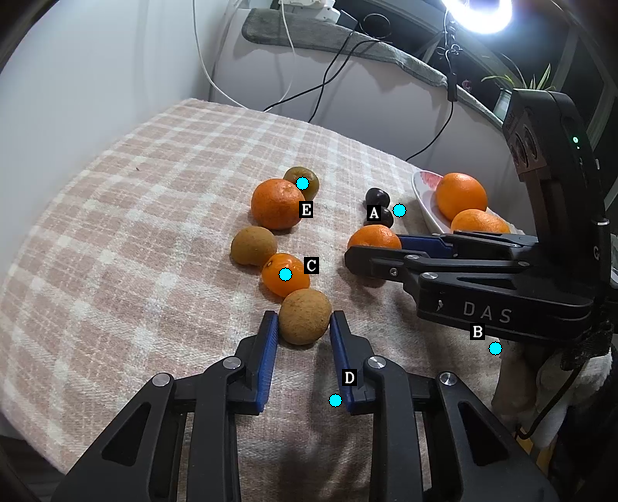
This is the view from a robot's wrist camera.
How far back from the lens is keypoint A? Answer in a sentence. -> As far as I can tell, keypoint A is 0.249 m from the camera.
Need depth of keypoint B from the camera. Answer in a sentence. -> Keypoint B lies at roughly 0.158 m from the camera.
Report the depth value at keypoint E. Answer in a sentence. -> Keypoint E appears at a camera distance of 0.182 m.
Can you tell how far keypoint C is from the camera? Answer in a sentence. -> Seen from the camera, keypoint C lies at a depth of 0.127 m.
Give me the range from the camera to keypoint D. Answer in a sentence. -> The depth at keypoint D is 0.107 m.
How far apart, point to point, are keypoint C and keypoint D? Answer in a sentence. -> In the real scene, keypoint C and keypoint D are separated by 0.074 m, point to point.
